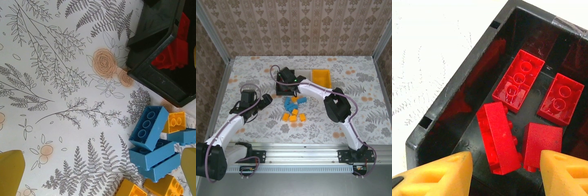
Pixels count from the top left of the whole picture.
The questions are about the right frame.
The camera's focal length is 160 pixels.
How far does the black bin at (454, 77) sit to either side of the jaws in millimetres? Reply in plain English. Answer: Around 36 millimeters left.
fingertips to the black bin at (454, 77), forward component along the gripper's axis only in millimetres? Reply in plain English. Answer: Close to 39 millimeters.
